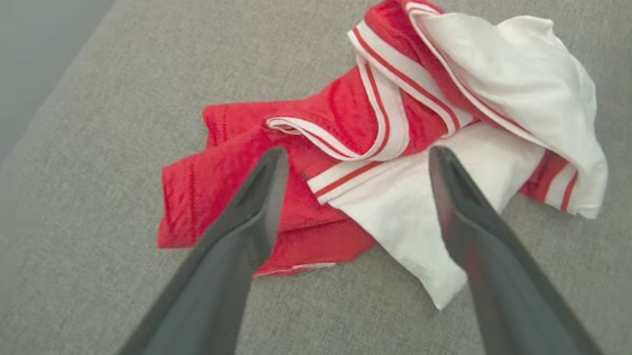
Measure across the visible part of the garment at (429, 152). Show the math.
Real size ≈ 24.7 cm
Opposite edges: (203, 111), (605, 184)
Size in pixels = √((605 - 203)² + (184 - 111)²) = 409 px
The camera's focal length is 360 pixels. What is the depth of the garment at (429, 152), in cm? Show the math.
Distance from the camera = focal length × real size / size in pixels = 360 × 24.7 / 409 = 21.7 cm
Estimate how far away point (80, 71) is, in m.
0.31
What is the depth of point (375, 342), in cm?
20.4
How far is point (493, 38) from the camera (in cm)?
18.5
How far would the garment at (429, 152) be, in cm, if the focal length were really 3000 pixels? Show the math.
Distance from the camera = focal length × real size / size in pixels = 3000 × 24.7 / 409 = 181.2 cm
